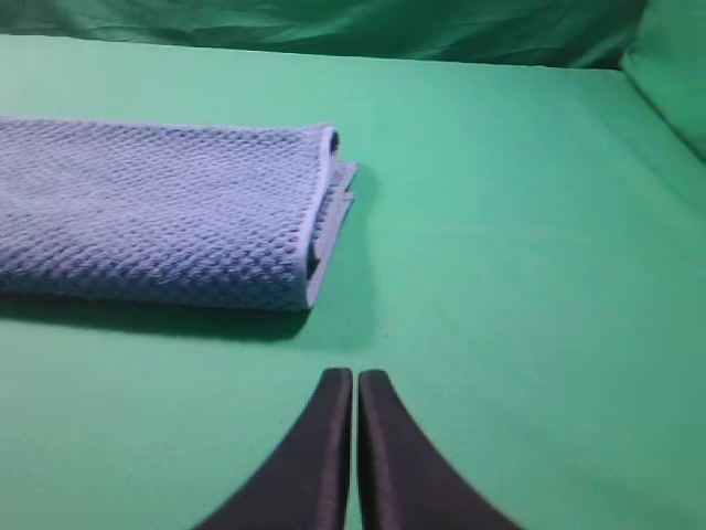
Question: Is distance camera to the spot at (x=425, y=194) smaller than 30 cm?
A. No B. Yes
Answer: A

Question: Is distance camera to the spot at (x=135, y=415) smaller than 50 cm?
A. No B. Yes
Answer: B

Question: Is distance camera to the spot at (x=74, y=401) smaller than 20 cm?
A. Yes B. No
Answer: B

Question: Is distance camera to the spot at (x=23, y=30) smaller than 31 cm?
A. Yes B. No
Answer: B

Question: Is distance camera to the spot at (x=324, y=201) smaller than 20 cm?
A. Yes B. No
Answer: B

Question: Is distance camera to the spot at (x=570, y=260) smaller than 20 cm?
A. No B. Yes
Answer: A

